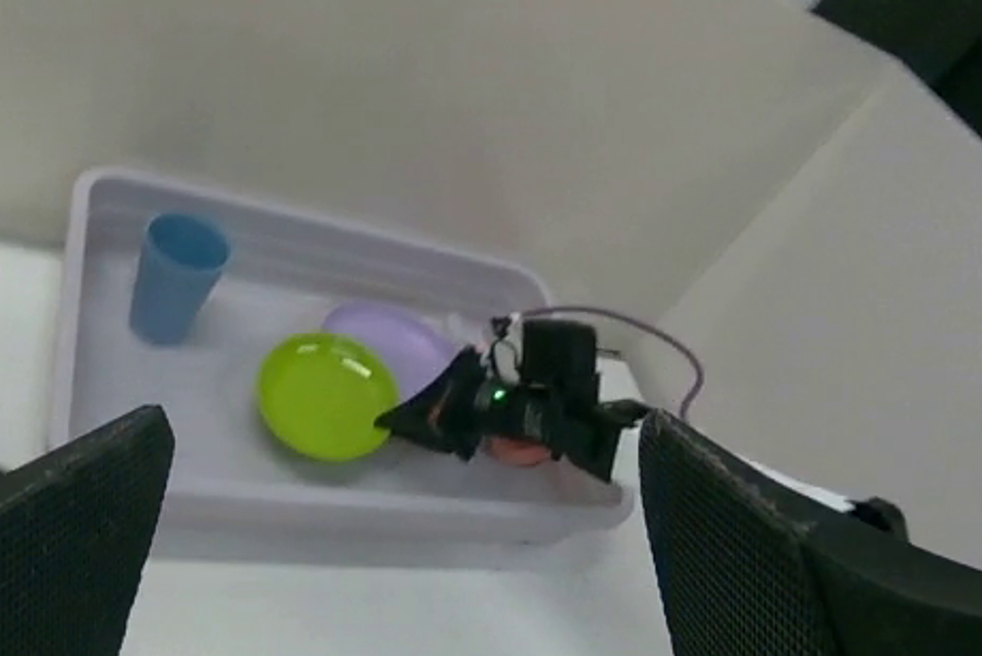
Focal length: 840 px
In a per-half count of items, which half's total, left or right, does the cup add to?
[A] left
[B] right
Answer: A
With the gripper at the image centre, which of its sides is more likely to bump the green plate at (x=321, y=385), left or right?
[A] right
[B] left
Answer: B
If you stood in front of the camera facing into its lens, which hand would be on the side of the green plate at (x=321, y=385): left or right?
[A] left
[B] right
Answer: B
Which half of a mirrored copy of this photo contains the cup, right or left?
[A] right
[B] left
Answer: A
